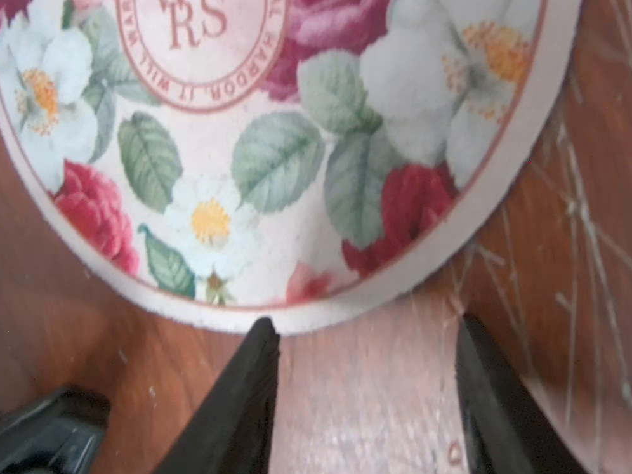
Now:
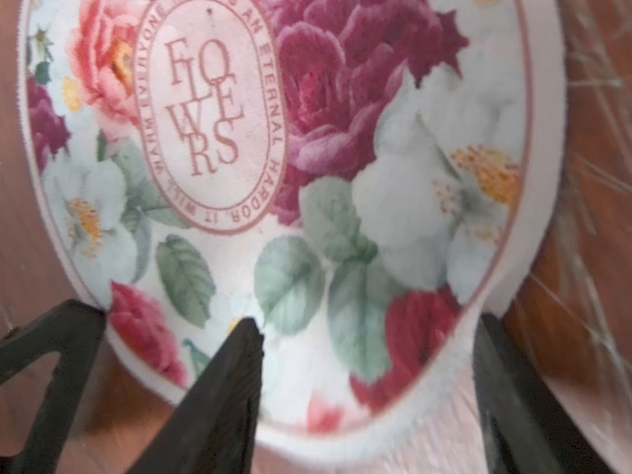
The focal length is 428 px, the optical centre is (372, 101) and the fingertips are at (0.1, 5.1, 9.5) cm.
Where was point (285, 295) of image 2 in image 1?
[272, 171]
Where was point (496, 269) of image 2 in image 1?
[496, 149]
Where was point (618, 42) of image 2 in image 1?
out of view
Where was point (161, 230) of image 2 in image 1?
[127, 106]
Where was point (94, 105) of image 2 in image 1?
out of view
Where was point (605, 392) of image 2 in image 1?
[575, 261]
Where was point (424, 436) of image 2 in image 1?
[405, 314]
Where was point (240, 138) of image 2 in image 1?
[231, 9]
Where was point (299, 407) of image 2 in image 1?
[278, 284]
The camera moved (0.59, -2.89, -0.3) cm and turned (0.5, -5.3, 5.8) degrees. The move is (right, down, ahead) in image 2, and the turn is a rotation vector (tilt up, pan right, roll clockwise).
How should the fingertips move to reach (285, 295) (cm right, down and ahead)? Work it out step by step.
Same point in image 1: (272, 171)
Lens distortion: small
Without the rotation = (272, 171) rotated by (-0.5, 5.3, -5.8) degrees = (320, 181)
Shift in y = 181 - 295 = -114 px
Pixels from centre = 181 - 101 = 80 px
Depth = (focal length * move down - pixels from centre * move ahead) / shift = (428 * (-2.89) - 80 * (-0.3)) / (-114) = (-1236.92 - (-24)) / (-114) = -1212.92 / (-114) = 10.6 cm
Right of the camera ~ -2.2 cm
Down from the camera ~ 4.5 cm
From the fingertips = (right, down, depth) - fingertips = (-2.2, 4.5, 10.6) - (0.1, 5.1, 9.5) = (-2.3, -0.6, 1.1) cm
If I closed now, would that point be between the fingertips? maybe
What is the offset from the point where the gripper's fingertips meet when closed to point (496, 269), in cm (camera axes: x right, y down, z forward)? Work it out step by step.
Same point in image 1: (496, 149)
Lens distortion: small
Without the rotation = (496, 149) rotated by (-0.5, 5.3, -5.8) degrees = (545, 139)
Shift in y = 139 - 269 = -130 px
Pixels from centre = 139 - 101 = 38 px
Depth = (focal length * move down - pixels from centre * move ahead) / shift = (428 * (-2.89) - 38 * (-0.3)) / (-130) = (-1236.92 - (-11.4)) / (-130) = -1225.52 / (-130) = 9.4 cm
Right of the camera ~ 2.8 cm
Down from the camera ~ 3.5 cm
From the fingertips = (right, down, depth) - fingertips = (2.8, 3.5, 9.4) - (0.1, 5.1, 9.5) = (2.7, -1.6, -0.1) cm
If I closed now, would that point be between the fingertips? maybe
